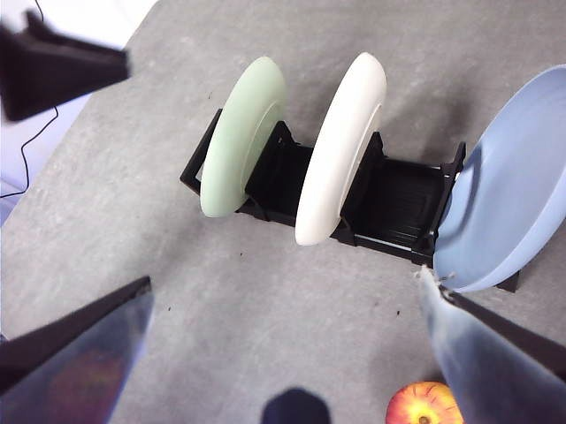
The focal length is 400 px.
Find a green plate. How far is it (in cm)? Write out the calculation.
Location: (243, 132)
Endpoints: (207, 215), (274, 62)
Size in pixels = √((274 − 207)² + (215 − 62)²) = 167 px
Actual size ≈ 17.9 cm
Distance = focal length × actual size / size in pixels = 400 × 17.9 / 167 = 42.9 cm
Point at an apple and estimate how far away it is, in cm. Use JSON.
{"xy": [424, 405], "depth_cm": 32.0}
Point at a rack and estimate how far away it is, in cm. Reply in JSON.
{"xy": [398, 208], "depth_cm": 46.0}
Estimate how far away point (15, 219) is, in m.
0.778
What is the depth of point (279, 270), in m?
0.494
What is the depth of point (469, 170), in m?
0.422
